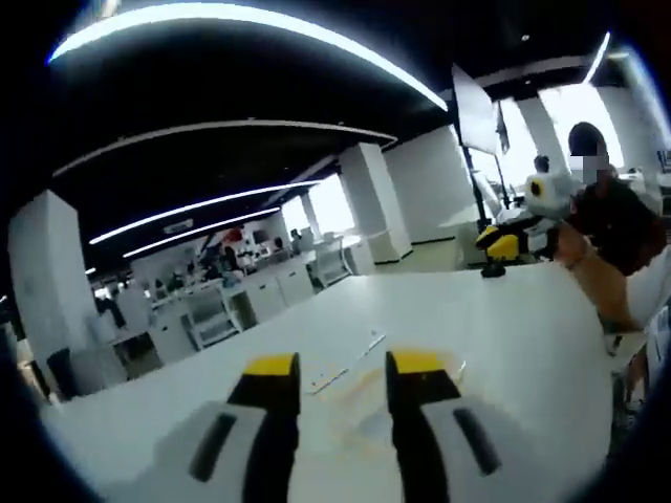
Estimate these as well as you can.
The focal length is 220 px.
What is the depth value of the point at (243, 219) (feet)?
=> 17.8 feet
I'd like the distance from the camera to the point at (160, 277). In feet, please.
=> 13.8 feet
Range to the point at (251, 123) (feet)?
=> 7.9 feet
